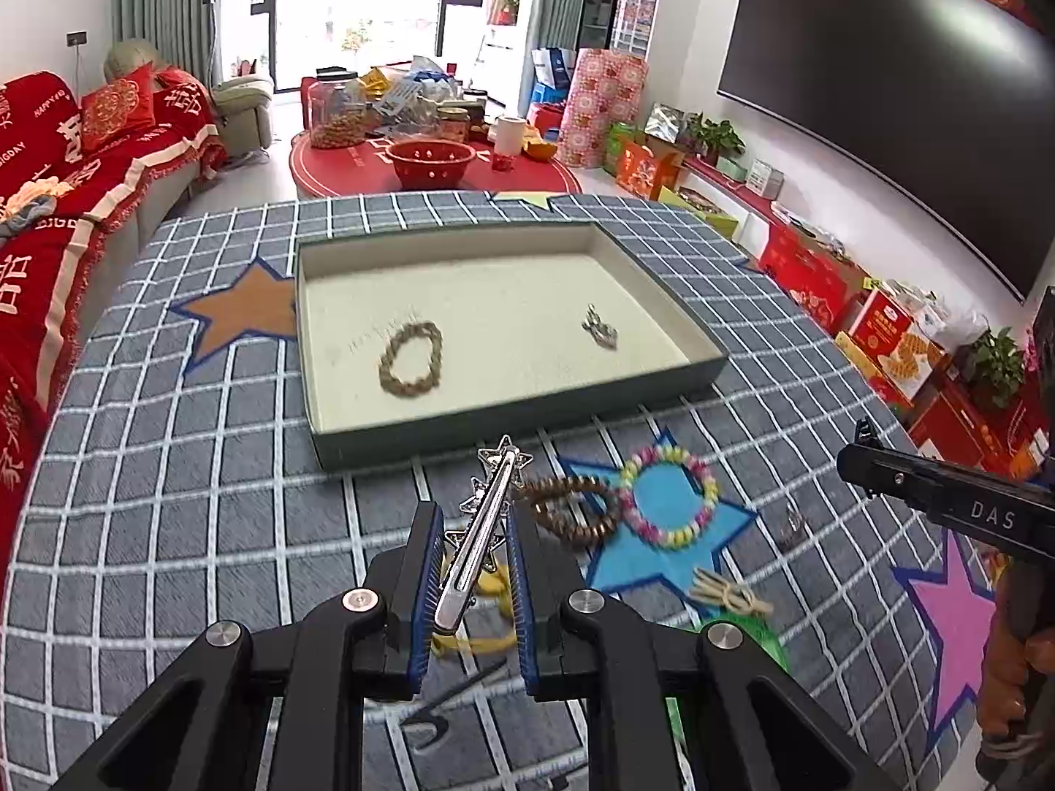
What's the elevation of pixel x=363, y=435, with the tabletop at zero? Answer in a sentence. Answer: It's 0.029 metres up.
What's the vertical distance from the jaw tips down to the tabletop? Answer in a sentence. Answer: I'd estimate 0.088 metres.
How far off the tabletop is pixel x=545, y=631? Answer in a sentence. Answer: Its height is 0.128 metres.
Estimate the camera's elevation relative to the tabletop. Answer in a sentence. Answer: The camera is at 0.206 metres.
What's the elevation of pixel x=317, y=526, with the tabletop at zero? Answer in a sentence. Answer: It's 0.000 metres up.
